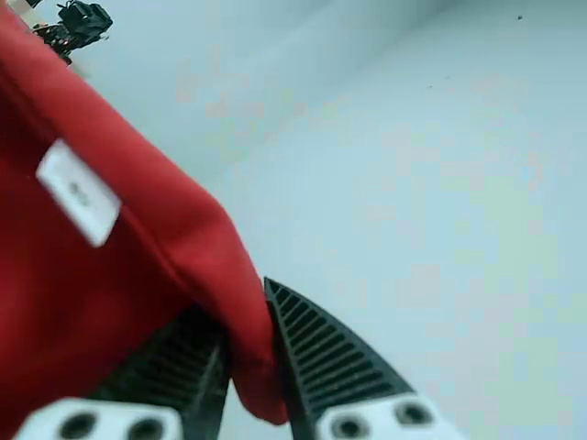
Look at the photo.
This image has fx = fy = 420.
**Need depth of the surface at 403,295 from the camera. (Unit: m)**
around 0.605 m

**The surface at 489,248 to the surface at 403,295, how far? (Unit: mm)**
around 134 mm

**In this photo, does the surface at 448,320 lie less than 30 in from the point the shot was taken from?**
yes

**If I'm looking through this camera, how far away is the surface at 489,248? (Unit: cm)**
around 57.8 cm

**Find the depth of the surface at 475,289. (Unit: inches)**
around 21.5 in

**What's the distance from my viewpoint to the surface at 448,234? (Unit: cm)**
around 63.7 cm

